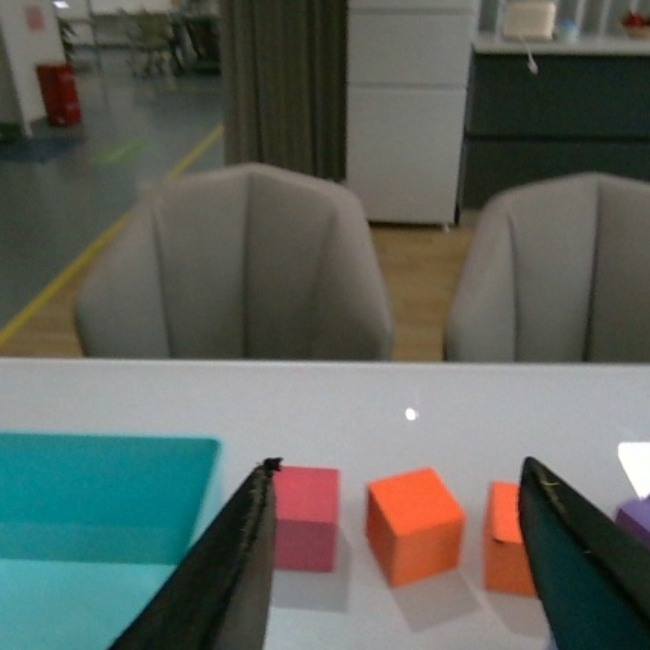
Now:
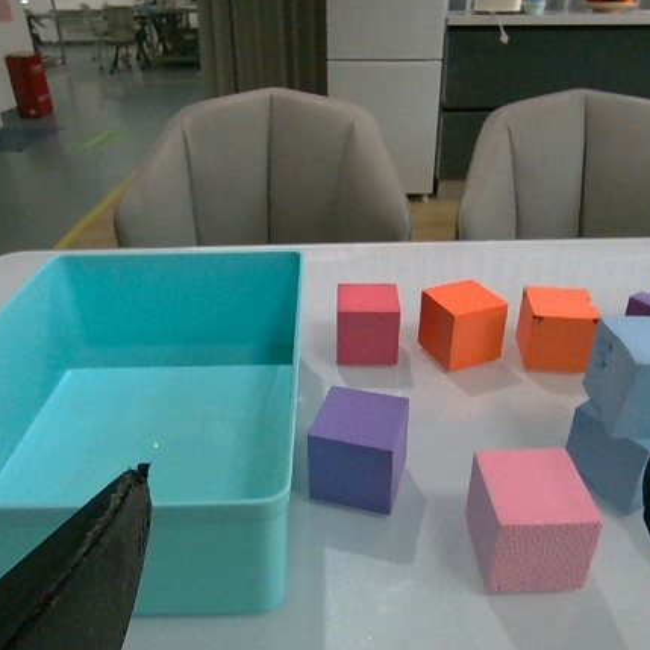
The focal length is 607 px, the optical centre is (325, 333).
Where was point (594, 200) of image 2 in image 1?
[605, 306]
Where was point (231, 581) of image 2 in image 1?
out of view
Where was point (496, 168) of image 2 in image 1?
[493, 269]
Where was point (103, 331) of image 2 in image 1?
[7, 502]
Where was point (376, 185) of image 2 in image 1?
[357, 286]
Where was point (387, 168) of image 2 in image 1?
[370, 266]
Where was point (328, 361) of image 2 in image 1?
hidden
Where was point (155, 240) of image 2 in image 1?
[118, 332]
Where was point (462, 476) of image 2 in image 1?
out of view
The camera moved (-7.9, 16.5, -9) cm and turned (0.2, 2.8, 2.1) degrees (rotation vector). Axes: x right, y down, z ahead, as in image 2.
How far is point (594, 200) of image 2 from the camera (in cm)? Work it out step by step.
Same point in image 1: (605, 306)
Lens distortion: small
Without the rotation = (605, 306) rotated by (-0.2, -2.8, -2.1) degrees = (569, 299)
Disparity in y = 299 - 200 = 99 px
Pixels from centre = 299 - 333 = -34 px
Depth = (focal length * move down - pixels from centre * move ahead) / disparity = (607 * 16.5 - (-34) * (-9)) / 99 = (10015.5 - 306) / 99 = 9709.5 / 99 = 98.1 cm
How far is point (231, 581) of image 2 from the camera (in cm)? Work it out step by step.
Same point in image 1: out of view, so can't triangulate
Depth ~ 33.0 cm
